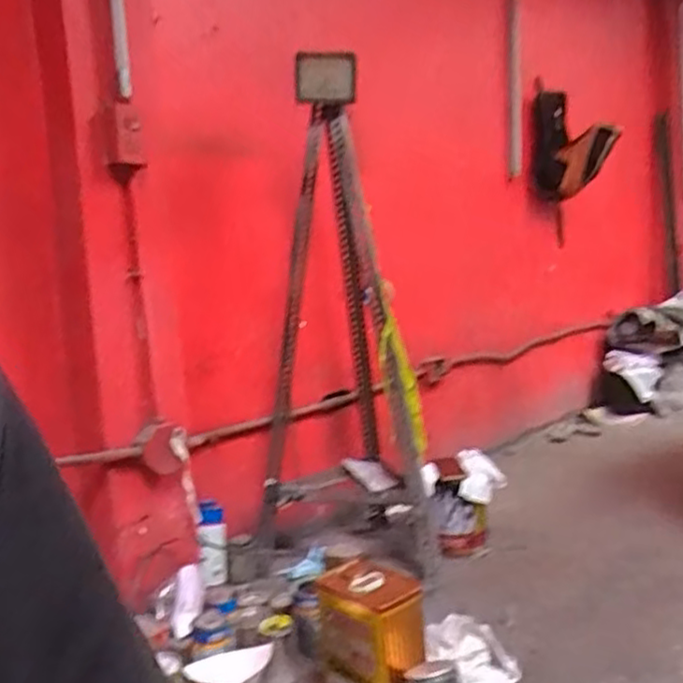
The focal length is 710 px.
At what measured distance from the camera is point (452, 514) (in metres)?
1.756

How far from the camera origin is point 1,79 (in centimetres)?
141.1

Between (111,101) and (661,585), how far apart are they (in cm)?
153.7

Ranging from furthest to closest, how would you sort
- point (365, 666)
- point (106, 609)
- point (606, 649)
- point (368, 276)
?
1. point (368, 276)
2. point (606, 649)
3. point (365, 666)
4. point (106, 609)

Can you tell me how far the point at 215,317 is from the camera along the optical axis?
5.973ft

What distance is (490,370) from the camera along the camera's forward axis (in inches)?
102.52

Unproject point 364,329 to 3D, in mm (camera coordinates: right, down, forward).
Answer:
(60, -31, 1848)

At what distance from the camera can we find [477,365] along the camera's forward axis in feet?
8.379

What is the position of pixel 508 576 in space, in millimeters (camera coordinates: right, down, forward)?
(401, 565, 1693)

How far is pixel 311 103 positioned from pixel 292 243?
0.331m

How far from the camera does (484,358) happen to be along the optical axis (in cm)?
257.8

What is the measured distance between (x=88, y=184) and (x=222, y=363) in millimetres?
601

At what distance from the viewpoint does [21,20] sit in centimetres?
138.2

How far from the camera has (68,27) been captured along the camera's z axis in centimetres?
136.0

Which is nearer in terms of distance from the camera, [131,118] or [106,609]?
[106,609]

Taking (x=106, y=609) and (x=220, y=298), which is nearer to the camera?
(x=106, y=609)

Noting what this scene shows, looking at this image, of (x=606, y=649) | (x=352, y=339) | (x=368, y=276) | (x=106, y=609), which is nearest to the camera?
(x=106, y=609)

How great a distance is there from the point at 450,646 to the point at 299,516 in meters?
0.833

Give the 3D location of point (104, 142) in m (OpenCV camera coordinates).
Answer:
(-0.460, -0.386, 1.368)

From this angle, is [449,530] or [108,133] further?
[449,530]

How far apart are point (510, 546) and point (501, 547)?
0.075 feet

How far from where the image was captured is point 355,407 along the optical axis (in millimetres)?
2021

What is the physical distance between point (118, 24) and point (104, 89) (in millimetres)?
133
